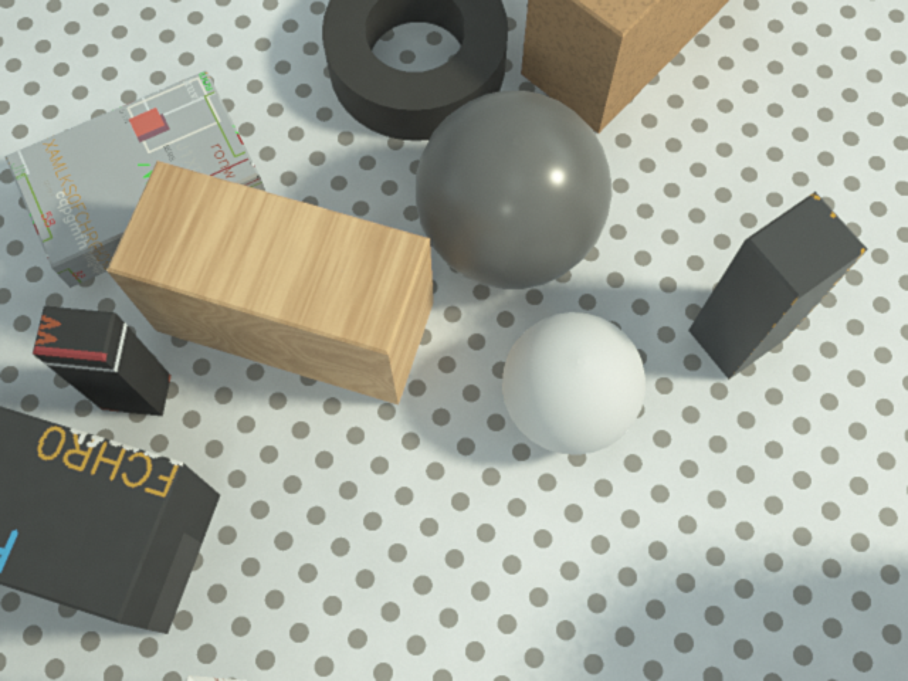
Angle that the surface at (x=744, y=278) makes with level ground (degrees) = 90
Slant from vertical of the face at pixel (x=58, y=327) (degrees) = 90
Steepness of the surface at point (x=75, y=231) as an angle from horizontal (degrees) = 0
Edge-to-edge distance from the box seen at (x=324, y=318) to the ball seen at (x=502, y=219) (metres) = 0.005
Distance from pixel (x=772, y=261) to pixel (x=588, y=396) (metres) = 0.058
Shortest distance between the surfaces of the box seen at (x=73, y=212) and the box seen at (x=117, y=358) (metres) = 0.030
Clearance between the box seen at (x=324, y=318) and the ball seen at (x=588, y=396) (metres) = 0.028
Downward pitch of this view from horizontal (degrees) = 71
